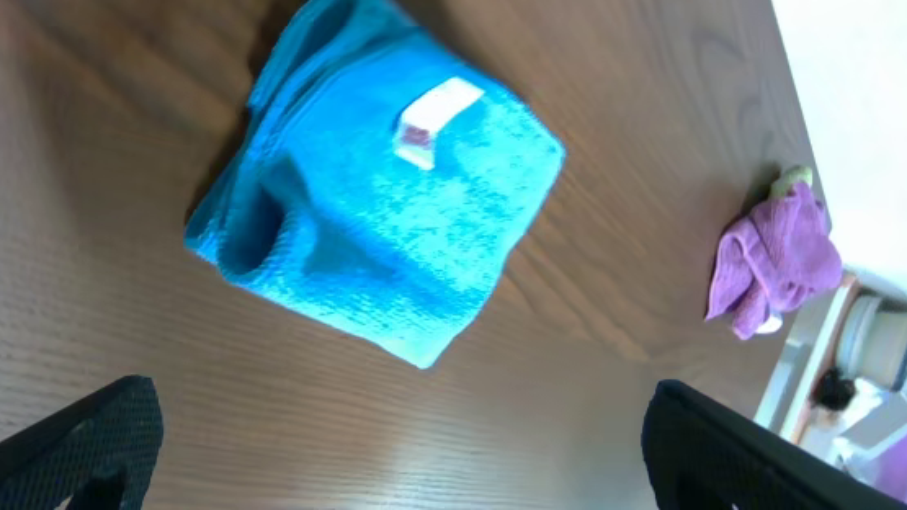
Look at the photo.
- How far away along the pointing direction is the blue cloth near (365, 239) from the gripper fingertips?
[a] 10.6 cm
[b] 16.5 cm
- a
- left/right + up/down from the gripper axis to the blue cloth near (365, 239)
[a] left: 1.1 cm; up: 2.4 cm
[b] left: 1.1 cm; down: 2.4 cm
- b
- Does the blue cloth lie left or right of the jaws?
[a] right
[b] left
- b
